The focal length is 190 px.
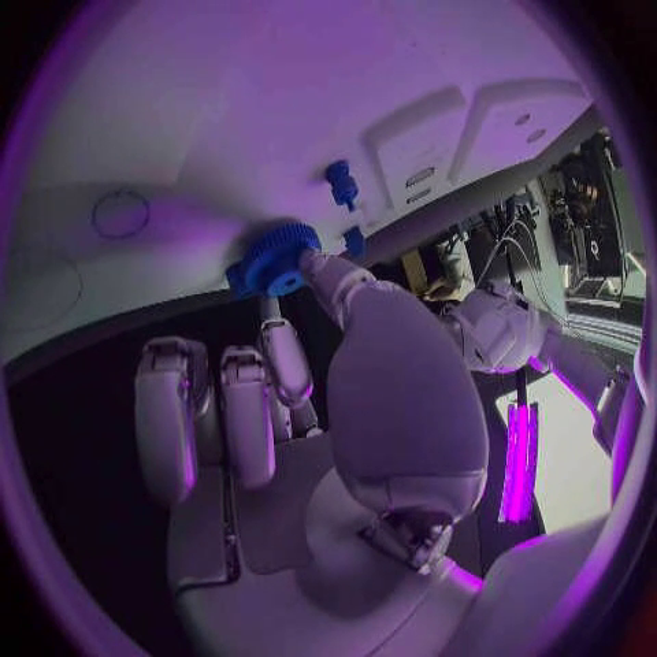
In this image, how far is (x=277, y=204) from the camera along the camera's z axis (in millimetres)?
96

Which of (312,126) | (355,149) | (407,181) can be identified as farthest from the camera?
(407,181)

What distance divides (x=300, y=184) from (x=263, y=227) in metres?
0.037

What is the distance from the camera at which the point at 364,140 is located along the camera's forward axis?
7.2cm

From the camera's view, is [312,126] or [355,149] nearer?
[312,126]

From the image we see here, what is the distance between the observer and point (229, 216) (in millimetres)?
84

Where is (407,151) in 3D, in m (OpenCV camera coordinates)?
(0.046, -0.078, 0.077)

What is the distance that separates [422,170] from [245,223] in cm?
12.2

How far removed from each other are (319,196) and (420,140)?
0.218ft

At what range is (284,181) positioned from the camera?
80mm

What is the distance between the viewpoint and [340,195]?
89 mm

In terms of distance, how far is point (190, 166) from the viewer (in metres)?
0.045

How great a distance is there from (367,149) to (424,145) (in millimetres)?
34

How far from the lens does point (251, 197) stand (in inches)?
3.14

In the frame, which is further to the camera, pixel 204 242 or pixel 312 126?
pixel 204 242

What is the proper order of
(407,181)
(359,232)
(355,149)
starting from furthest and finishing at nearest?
(359,232), (407,181), (355,149)

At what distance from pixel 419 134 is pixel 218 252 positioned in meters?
0.131

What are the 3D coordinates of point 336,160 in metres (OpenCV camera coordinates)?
(0.007, -0.069, 0.081)

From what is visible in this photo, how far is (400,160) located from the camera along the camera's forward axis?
85 mm

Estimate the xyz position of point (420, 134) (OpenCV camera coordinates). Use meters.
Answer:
(0.049, -0.077, 0.065)

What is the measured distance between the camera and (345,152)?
7.7 centimetres

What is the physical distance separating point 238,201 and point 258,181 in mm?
14

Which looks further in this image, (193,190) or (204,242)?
(204,242)
